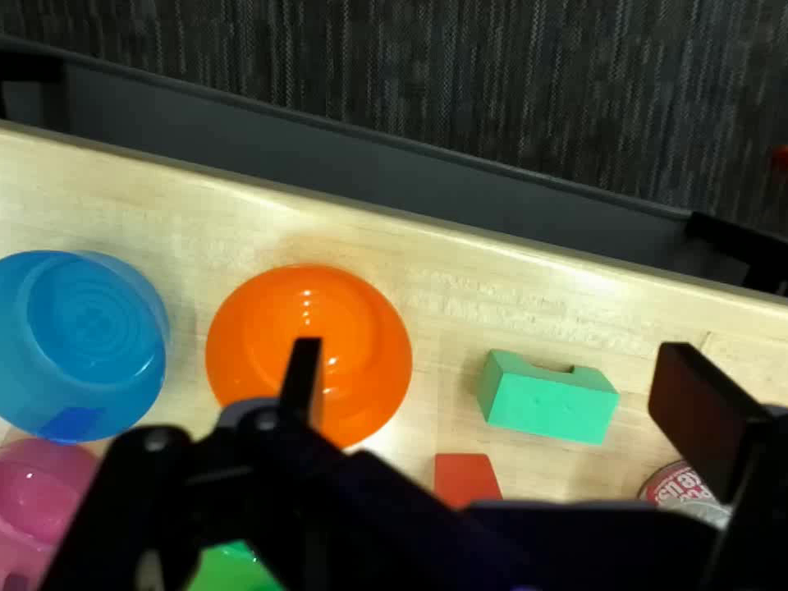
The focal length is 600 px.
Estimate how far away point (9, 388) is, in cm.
37.7
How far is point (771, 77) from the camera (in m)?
1.304
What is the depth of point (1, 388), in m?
0.373
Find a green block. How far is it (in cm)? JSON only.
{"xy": [537, 400], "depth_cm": 36.6}
